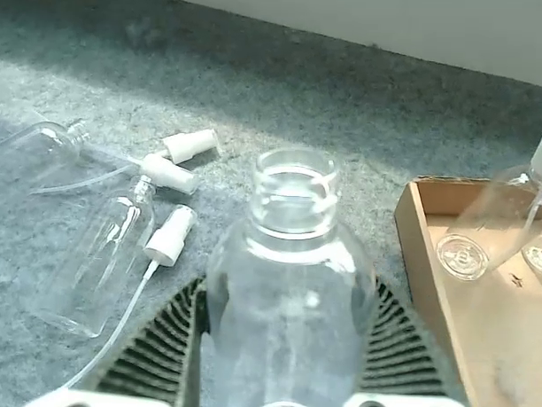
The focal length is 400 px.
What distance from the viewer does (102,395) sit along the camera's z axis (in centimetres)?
7.3

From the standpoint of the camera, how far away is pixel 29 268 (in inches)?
10.87

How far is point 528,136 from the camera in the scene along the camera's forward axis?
38.0 centimetres

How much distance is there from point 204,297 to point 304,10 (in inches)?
16.19

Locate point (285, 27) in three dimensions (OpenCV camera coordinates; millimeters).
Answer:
(17, -200, 453)

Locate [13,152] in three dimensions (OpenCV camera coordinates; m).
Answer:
(-0.210, -0.042, 0.331)

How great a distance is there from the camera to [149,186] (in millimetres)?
293

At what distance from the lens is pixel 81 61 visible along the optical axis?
1.310ft

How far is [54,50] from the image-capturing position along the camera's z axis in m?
0.406

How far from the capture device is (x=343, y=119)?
379mm

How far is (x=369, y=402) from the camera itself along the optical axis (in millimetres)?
73

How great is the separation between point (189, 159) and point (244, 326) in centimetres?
24.2

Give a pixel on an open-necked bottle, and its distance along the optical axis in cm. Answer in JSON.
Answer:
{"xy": [289, 257], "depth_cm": 10.5}

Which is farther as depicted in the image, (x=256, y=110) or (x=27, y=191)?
(x=256, y=110)

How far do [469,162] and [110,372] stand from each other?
0.355 meters

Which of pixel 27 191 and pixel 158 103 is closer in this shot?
pixel 27 191

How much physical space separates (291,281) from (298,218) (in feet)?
0.054

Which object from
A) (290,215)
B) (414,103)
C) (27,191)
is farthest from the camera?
(414,103)
